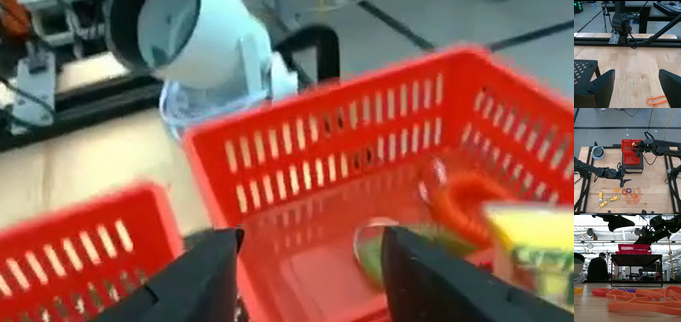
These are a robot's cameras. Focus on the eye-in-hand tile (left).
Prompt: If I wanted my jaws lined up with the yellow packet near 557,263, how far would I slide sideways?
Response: Right: 59mm

